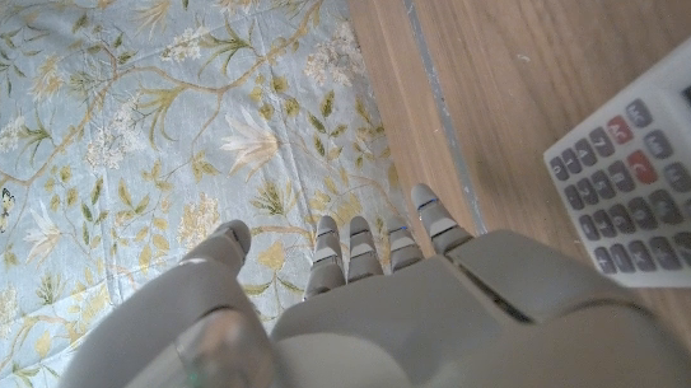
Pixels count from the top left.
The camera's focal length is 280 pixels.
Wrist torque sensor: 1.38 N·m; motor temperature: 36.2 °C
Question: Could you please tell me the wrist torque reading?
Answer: 1.38 N·m

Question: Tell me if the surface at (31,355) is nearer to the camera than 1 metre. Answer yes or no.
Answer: Yes

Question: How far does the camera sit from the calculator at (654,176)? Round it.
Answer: Around 0.09 metres

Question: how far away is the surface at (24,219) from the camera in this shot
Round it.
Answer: Around 0.50 metres

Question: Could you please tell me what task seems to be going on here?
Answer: Possibly reaching for the floral cloth

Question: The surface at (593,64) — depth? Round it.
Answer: Around 0.11 metres

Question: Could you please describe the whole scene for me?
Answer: A grey robotic hand reaches over a wooden surface, with its fingers pointing away from the camera. On the left lies a light blue fabric with a floral pattern of leaves and pale blossoms. On the right is a white calculator with grey and red buttons, partly cut off by the edge of the photo.

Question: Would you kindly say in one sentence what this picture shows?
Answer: The picture shows a grey robotic hand above a wooden surface, between a blue floral cloth and a white calculator.

